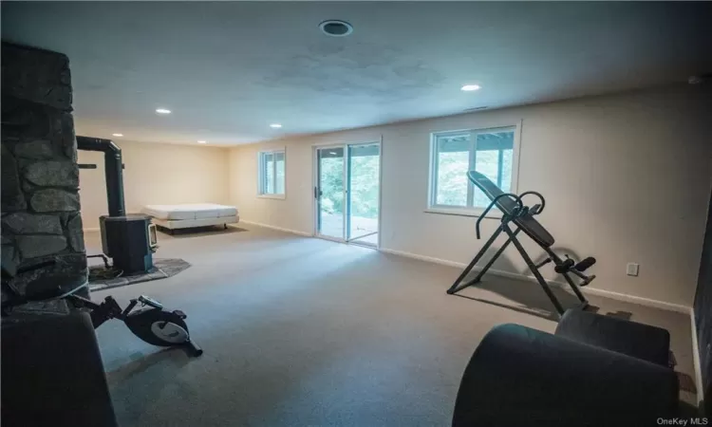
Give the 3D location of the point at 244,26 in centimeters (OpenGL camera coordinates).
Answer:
(-63, 106, -187)

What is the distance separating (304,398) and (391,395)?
50cm

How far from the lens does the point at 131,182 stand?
7785 millimetres

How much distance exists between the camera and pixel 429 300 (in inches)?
133

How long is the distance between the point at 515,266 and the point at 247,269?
135 inches

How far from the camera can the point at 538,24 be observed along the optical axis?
183 cm

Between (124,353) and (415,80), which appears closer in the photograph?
(124,353)

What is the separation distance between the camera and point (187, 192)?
28.5 feet

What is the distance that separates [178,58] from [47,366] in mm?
2071

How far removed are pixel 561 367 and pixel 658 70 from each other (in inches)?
109

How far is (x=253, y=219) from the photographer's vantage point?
8.48 m

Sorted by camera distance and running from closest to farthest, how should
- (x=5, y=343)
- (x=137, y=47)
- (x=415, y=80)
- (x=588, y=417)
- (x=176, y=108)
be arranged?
(x=588, y=417) → (x=5, y=343) → (x=137, y=47) → (x=415, y=80) → (x=176, y=108)

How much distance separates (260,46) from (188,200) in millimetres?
7603

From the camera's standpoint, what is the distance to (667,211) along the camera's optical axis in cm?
309

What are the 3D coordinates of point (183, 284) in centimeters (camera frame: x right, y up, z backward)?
(-198, -81, -382)

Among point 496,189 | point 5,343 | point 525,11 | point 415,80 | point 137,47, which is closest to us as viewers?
point 5,343

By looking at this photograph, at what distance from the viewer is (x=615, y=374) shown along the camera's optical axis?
3.39 ft

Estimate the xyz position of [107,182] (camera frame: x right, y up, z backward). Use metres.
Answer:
(-3.06, 0.38, -4.10)

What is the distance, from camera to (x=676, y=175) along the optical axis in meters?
3.03

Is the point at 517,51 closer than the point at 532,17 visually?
No

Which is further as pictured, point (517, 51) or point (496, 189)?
point (496, 189)

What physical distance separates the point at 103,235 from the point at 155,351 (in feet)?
8.49

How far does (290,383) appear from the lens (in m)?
2.00
